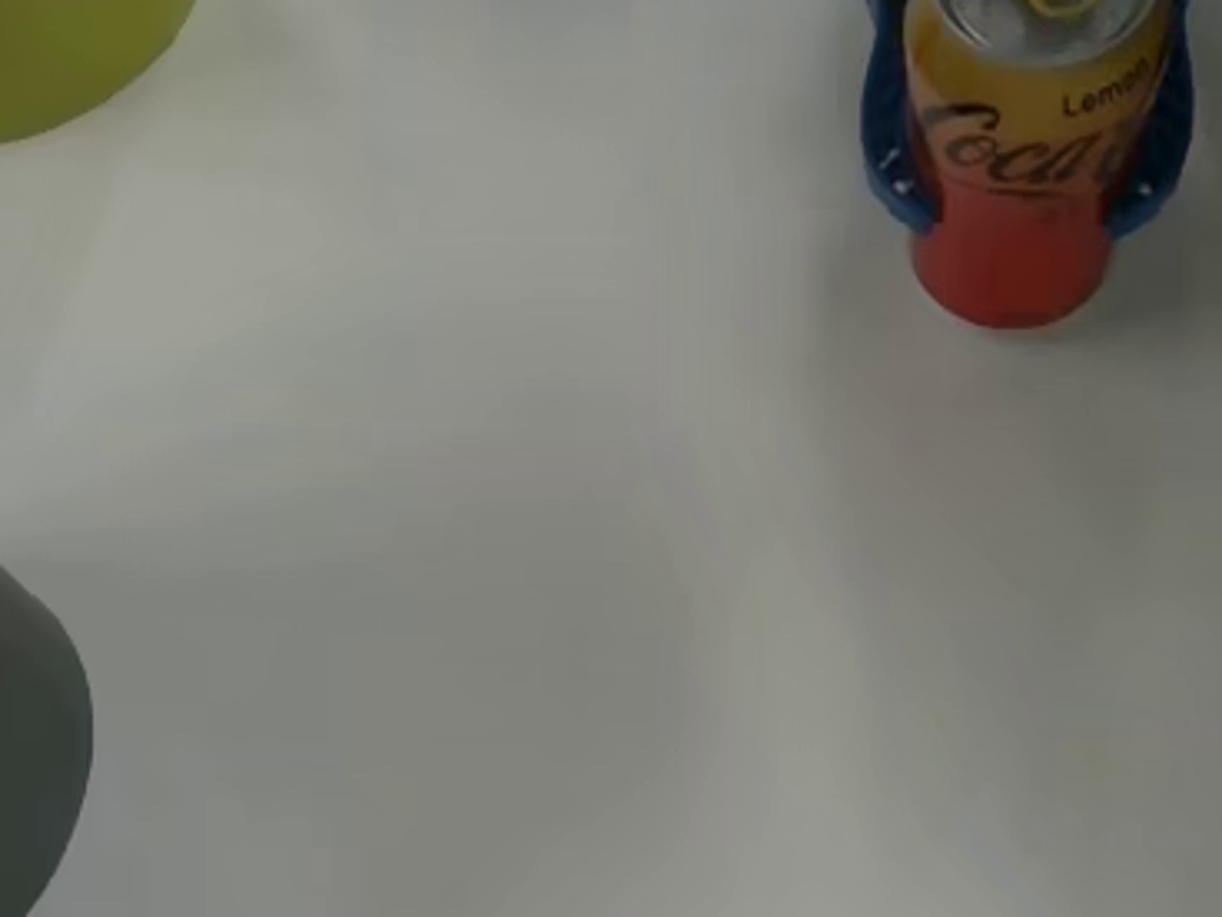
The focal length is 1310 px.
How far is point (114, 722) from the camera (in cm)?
38.4
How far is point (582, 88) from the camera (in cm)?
45.7
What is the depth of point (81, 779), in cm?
37.6
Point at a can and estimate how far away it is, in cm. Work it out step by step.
Pixel: (1037, 121)
Endpoints: (905, 62), (1136, 136)
Span in pixels = √((1136 − 905)² + (136 − 62)²) = 243 px
Actual span ≈ 5.8 cm
Distance = focal length × actual span ÷ span in pixels = 1310 × 5.8 ÷ 243 = 31.3 cm
